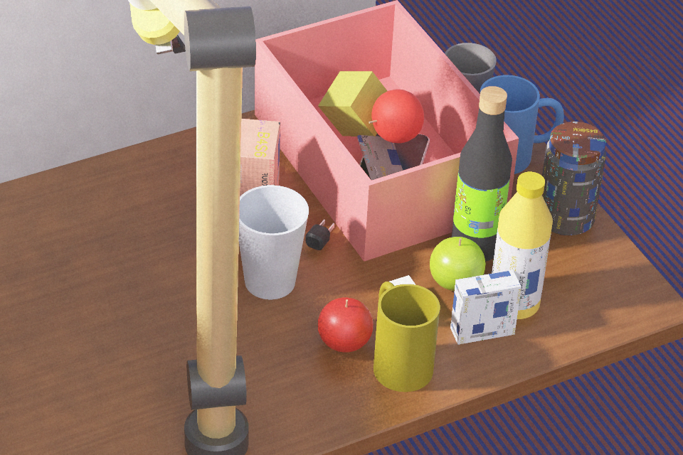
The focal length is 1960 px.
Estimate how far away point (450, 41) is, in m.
3.818
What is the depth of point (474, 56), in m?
2.496
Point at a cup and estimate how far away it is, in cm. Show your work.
Position in the image: (271, 239)
Opposite edges: (273, 185), (273, 298)
Apparent size = 298 - 185 = 113 px
Real size ~ 13.1 cm
Depth = focal length * real size / apparent size = 1960 * 13.1 / 113 = 227.2 cm
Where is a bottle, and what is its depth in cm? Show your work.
Position in the image: (525, 240)
Opposite edges: (496, 241), (548, 249)
Apparent size = sqrt((548 - 496)**2 + (249 - 241)**2) = 53 px
Real size ~ 5.9 cm
Depth = focal length * real size / apparent size = 1960 * 5.9 / 53 = 218.2 cm
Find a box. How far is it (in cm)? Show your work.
Position in the image: (485, 306)
Opposite edges: (452, 312), (519, 301)
Apparent size = sqrt((519 - 452)**2 + (312 - 301)**2) = 68 px
Real size ~ 7.6 cm
Depth = focal length * real size / apparent size = 1960 * 7.6 / 68 = 219.1 cm
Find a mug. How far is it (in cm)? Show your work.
Position in the image: (405, 336)
Opposite edges: (402, 391), (410, 284)
Apparent size = sqrt((410 - 402)**2 + (391 - 284)**2) = 107 px
Real size ~ 12.0 cm
Depth = focal length * real size / apparent size = 1960 * 12.0 / 107 = 219.8 cm
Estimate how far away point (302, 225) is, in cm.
219.9
